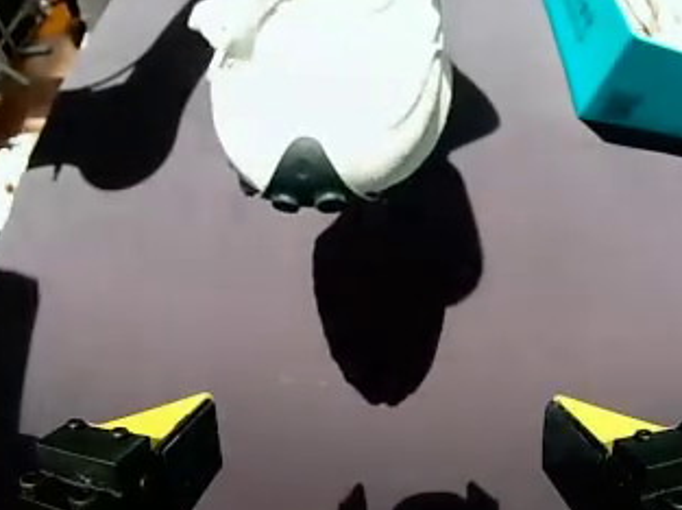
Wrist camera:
Prompt: Depth estimate for the spot at <524, 273>, please. Give it in cm.
Response: 39.5 cm

Prompt: Depth estimate for the spot at <160, 397>, please. Give it in cm.
Response: 35.4 cm

Prompt: Depth estimate for the spot at <11, 382>, please. Give it in cm.
Response: 35.1 cm

